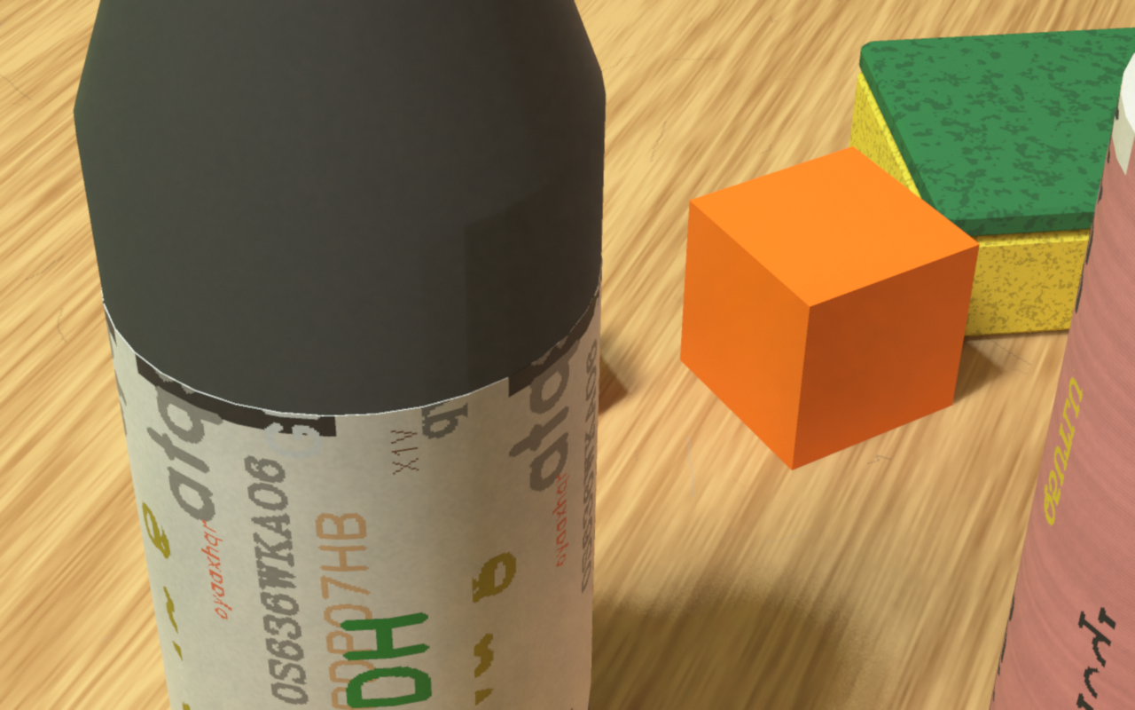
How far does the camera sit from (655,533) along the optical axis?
14.52 inches

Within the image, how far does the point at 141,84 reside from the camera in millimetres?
204

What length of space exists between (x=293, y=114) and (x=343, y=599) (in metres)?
0.064

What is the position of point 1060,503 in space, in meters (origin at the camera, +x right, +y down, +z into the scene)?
(0.068, 0.021, 0.275)

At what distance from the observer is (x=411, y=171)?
20.1 cm

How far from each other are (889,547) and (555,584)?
0.131m

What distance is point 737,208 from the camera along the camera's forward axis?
1.257 ft

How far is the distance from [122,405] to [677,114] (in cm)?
26.7

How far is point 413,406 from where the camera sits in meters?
0.217

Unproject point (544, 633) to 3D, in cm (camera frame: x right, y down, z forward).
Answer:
(-0.3, 3.6, 25.3)

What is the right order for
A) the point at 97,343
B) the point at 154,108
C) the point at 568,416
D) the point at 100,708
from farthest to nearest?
the point at 97,343, the point at 100,708, the point at 568,416, the point at 154,108

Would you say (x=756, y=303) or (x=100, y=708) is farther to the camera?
(x=756, y=303)

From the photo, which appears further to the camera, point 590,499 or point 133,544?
point 133,544

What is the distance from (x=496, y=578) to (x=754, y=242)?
149 mm

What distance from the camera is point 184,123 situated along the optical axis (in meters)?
0.201

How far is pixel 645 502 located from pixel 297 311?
176mm

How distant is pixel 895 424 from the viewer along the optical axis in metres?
0.392

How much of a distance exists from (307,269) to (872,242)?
0.191 meters

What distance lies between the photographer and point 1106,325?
25.4cm

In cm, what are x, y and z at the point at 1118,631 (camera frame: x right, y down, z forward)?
(7.5, 3.8, 27.0)

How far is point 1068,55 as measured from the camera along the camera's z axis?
17.52 inches

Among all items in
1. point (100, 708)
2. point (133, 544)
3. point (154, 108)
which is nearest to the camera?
point (154, 108)
